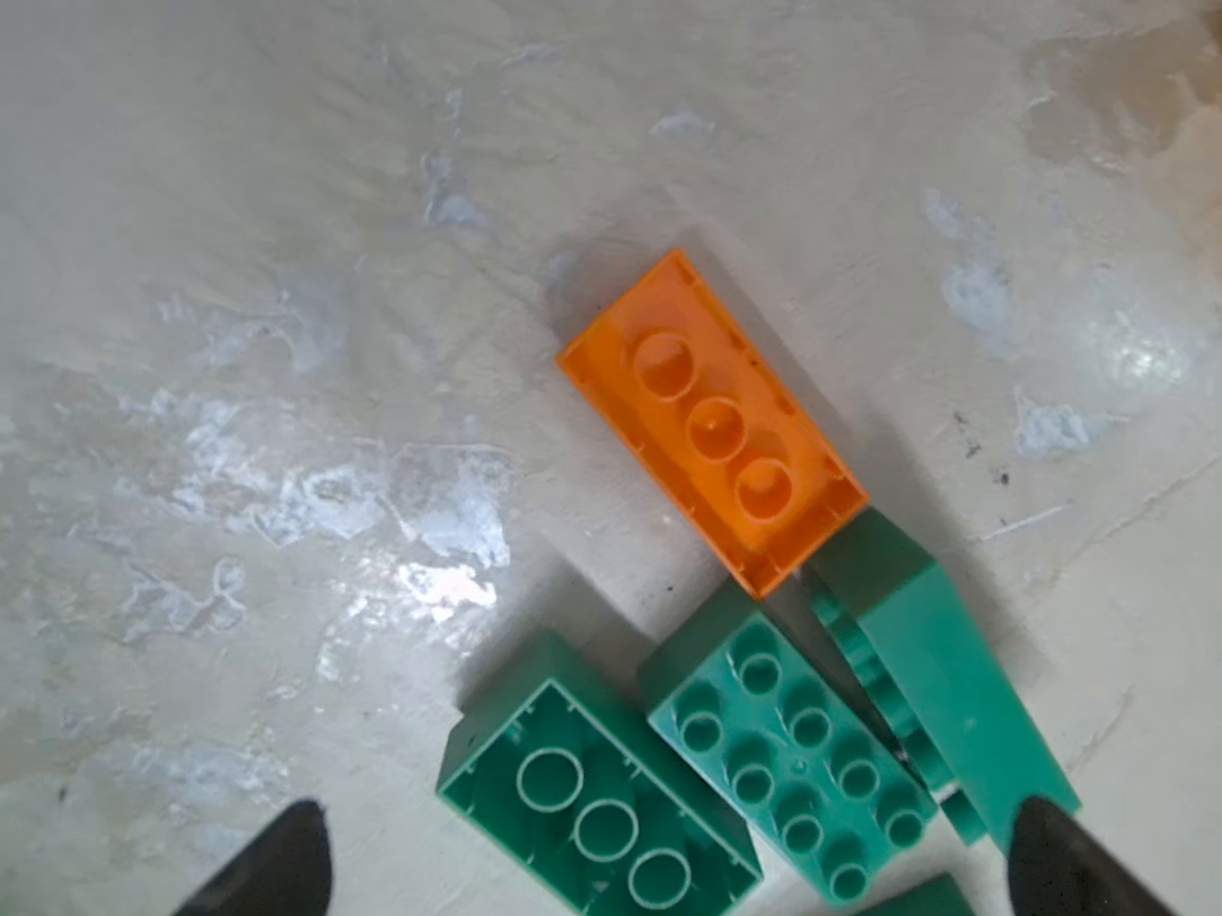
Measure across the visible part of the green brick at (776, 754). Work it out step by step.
Actual size ~ 3.0 cm
Opposite edges: (730, 799), (837, 697)
Size in pixels = sqrt((837 - 730)**2 + (799 - 697)**2) = 148 px
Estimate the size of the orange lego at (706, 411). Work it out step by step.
Actual size ~ 6.5 cm
Opposite edges: (615, 302), (818, 546)
Size in pixels = sqrt((818 - 615)**2 + (546 - 302)**2) = 317 px
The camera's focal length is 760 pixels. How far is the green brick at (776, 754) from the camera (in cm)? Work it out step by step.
Depth = focal length * actual size / size in pixels = 760 * 3.0 / 148 = 15.4 cm
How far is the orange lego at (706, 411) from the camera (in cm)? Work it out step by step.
Depth = focal length * actual size / size in pixels = 760 * 6.5 / 317 = 15.6 cm
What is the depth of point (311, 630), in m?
0.16
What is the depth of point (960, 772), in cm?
15.3
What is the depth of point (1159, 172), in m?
0.17
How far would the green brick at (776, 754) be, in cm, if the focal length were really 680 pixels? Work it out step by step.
Depth = focal length * actual size / size in pixels = 680 * 3.0 / 148 = 13.8 cm
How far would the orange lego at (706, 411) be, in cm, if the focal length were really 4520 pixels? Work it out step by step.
Depth = focal length * actual size / size in pixels = 4520 * 6.5 / 317 = 92.7 cm
